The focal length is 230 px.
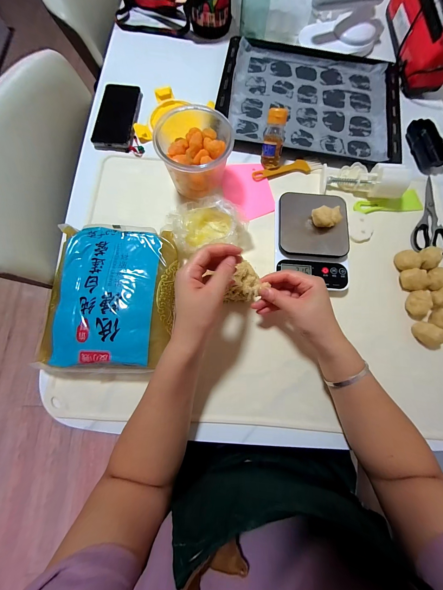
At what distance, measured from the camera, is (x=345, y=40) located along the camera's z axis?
1.751ft

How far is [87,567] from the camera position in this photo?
18.7 centimetres

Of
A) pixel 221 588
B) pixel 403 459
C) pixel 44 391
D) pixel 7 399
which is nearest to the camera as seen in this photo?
pixel 221 588

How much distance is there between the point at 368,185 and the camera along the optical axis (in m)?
0.458

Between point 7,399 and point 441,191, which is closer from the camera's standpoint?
point 441,191

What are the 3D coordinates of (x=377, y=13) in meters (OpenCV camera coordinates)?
(0.406, -0.733, 0.591)

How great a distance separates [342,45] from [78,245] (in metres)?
0.739

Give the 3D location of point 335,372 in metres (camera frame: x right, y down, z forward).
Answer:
(0.158, 0.107, 0.315)

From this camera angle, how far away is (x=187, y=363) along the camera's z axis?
0.271m

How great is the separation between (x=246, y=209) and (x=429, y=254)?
1.116 ft

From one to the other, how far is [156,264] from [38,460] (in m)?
1.150

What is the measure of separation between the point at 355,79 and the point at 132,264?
2.203 ft

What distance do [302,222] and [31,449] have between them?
1.347 metres

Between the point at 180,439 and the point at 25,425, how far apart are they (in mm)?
1109

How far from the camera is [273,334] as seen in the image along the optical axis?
0.389 metres

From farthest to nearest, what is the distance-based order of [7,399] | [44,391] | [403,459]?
[7,399], [44,391], [403,459]

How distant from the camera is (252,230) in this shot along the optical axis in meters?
0.439

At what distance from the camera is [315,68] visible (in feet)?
1.767

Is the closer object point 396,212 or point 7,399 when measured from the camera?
point 396,212

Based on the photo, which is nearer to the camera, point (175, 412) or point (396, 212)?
point (175, 412)

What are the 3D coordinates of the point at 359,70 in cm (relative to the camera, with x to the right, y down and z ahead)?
(32.6, -53.1, 53.6)

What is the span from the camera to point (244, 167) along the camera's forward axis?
0.462 metres

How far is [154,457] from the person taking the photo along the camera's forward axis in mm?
286
